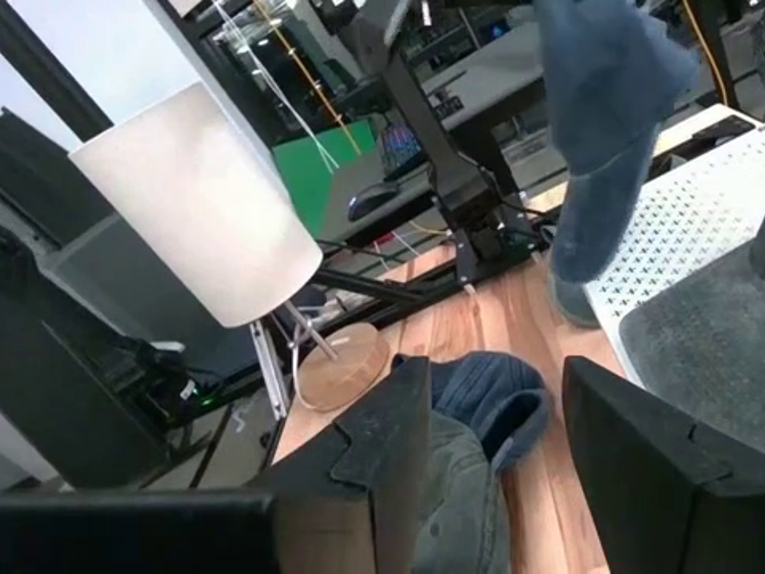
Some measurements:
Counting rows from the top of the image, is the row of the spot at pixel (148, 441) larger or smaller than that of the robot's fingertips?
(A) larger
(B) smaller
A
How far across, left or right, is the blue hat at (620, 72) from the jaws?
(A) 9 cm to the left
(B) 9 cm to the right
B
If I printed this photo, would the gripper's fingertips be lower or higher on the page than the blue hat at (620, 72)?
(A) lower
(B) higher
A
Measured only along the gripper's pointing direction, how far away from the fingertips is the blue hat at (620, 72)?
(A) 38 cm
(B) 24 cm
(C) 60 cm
B
